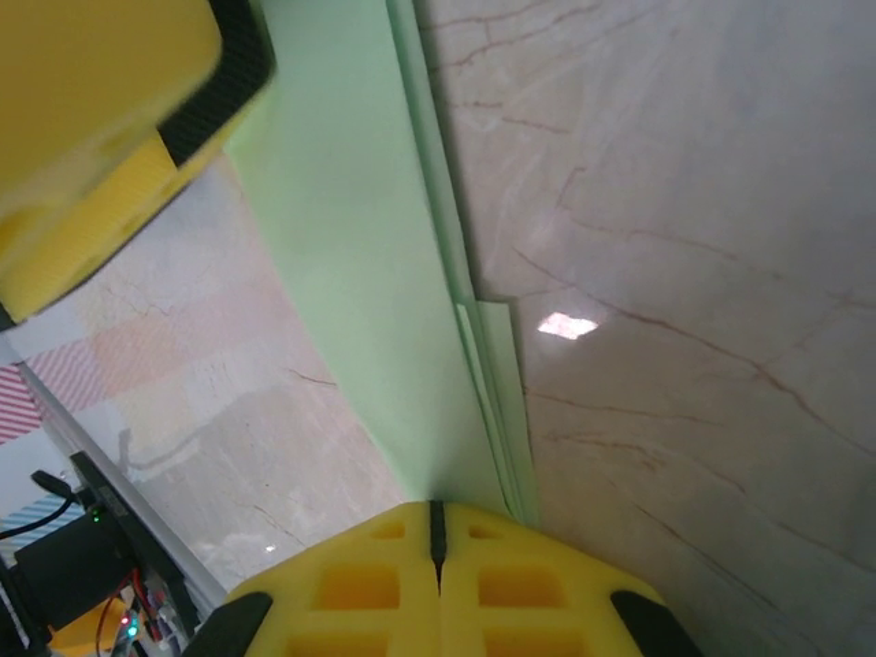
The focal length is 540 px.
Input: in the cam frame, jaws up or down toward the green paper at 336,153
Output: Up from the camera's view.
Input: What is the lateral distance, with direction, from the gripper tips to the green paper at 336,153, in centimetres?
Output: 1.5 centimetres left or so.
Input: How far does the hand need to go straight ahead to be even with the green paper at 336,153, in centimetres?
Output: 1.1 centimetres forward.
